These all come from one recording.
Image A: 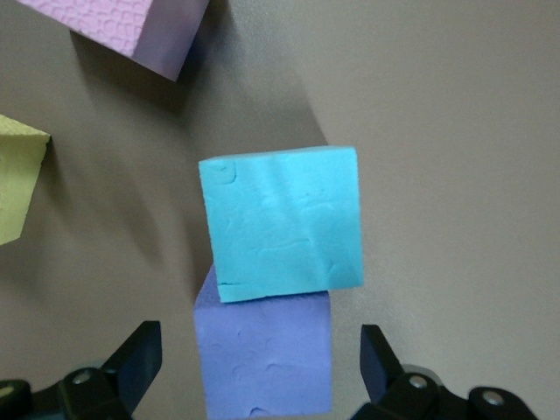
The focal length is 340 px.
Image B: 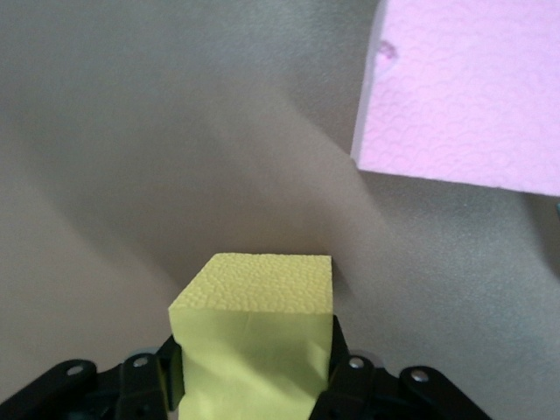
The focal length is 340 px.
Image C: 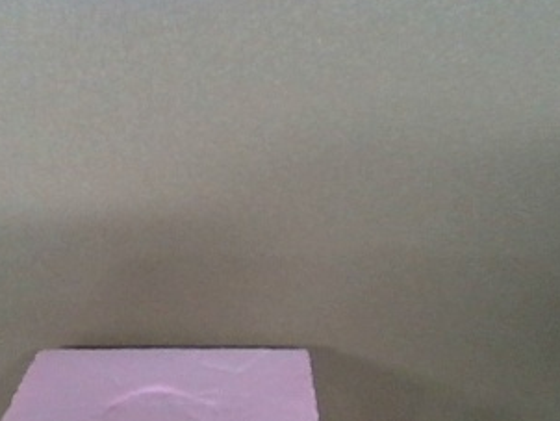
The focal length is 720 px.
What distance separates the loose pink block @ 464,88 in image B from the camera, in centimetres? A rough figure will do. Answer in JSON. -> {"value_cm": 9}
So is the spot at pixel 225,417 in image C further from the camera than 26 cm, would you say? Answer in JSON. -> {"value": false}
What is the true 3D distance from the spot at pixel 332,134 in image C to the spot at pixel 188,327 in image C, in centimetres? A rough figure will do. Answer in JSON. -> {"value_cm": 5}
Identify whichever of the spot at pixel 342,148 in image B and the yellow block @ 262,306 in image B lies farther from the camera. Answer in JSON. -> {"value": "spot at pixel 342,148 in image B"}
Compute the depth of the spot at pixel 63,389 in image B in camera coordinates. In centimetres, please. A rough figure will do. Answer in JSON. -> {"value_cm": 10}
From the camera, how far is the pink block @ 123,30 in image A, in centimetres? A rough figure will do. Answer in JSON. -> {"value_cm": 12}
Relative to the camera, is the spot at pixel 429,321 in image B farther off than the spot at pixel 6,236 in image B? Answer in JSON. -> {"value": false}
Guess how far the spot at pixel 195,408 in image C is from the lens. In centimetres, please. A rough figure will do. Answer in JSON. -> {"value_cm": 13}
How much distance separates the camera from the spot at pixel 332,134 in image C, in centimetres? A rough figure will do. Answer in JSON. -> {"value_cm": 16}
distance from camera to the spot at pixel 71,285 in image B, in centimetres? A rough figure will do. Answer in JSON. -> {"value_cm": 20}
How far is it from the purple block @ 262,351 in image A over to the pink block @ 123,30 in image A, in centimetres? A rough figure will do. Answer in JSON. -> {"value_cm": 14}
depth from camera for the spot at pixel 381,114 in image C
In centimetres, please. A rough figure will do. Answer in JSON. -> {"value_cm": 16}
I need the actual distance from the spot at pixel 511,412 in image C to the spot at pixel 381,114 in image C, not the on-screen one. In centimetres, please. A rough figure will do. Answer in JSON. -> {"value_cm": 8}
